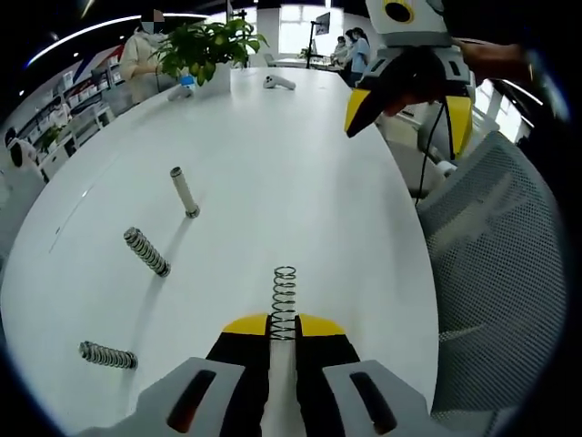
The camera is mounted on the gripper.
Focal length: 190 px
| distance from camera to the spring located at x=284, y=293 (meters) | 0.146 |
| nearer to lens (the table located at x=300, y=155 / the bare pin located at x=185, y=191) | bare pin |
| the surface at x=175, y=117 z-depth (meters) | 0.414 |
